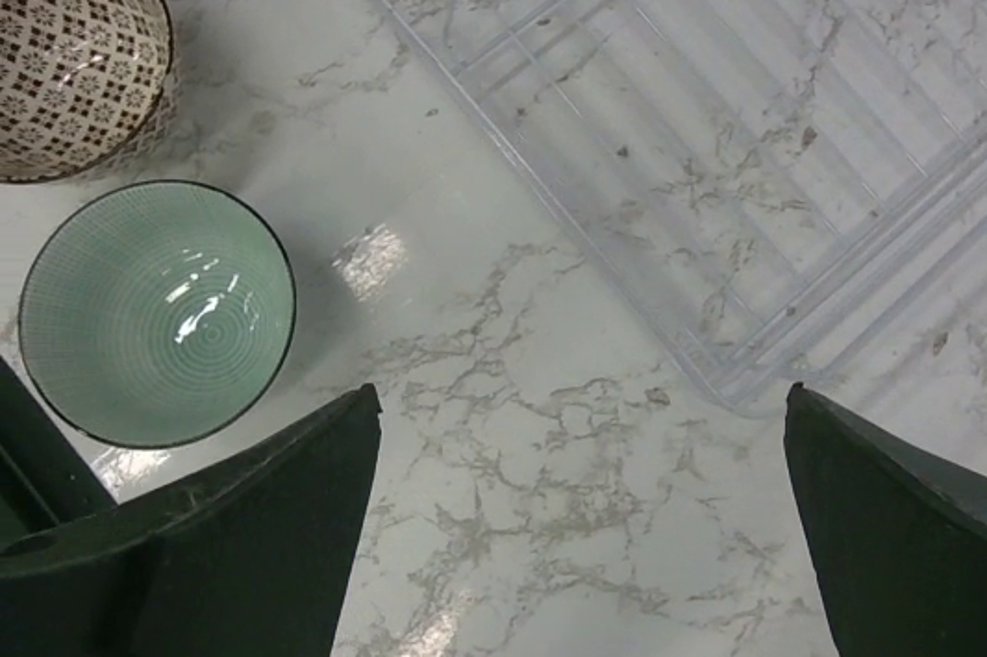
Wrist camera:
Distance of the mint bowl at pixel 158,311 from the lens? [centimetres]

about 33.2 centimetres

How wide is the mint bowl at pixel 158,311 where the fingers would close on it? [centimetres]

about 11.2 centimetres

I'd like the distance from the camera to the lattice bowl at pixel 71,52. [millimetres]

about 355 millimetres

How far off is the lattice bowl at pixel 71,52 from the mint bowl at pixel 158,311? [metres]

about 0.143 metres

